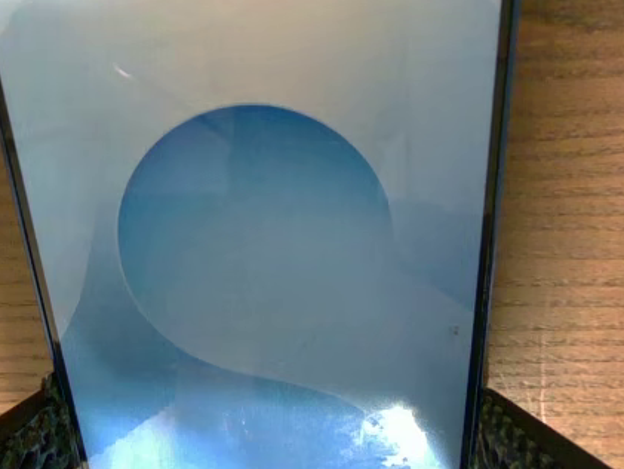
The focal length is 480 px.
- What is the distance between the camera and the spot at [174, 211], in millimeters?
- 80 millimeters
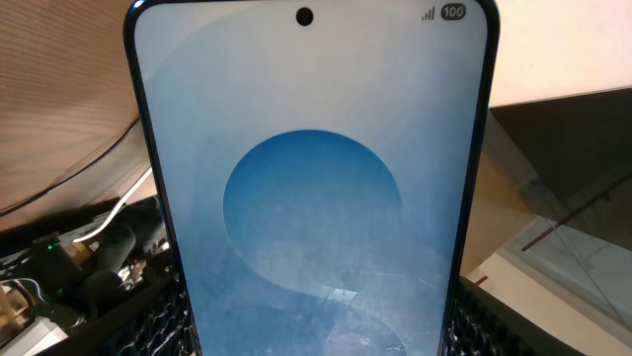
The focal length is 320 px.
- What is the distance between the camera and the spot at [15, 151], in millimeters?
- 282 millimeters
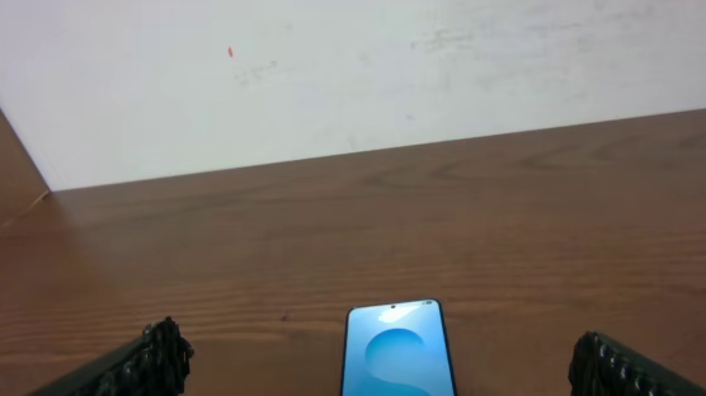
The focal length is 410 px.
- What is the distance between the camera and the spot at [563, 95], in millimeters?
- 567 millimeters
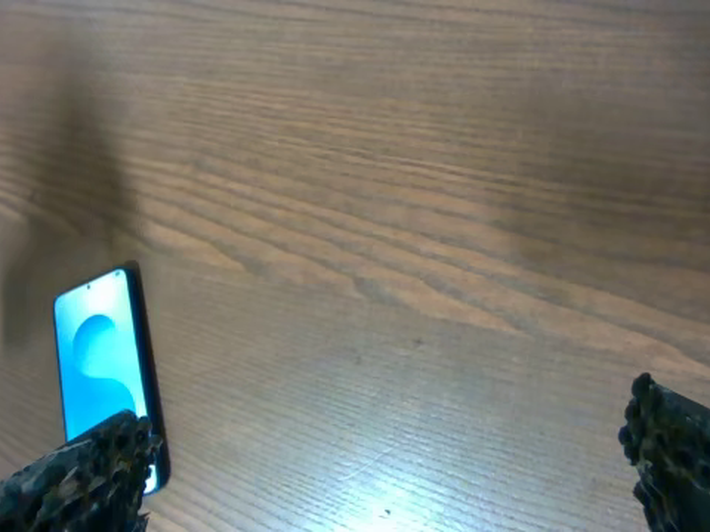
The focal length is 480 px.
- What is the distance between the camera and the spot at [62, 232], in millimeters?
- 391 millimeters
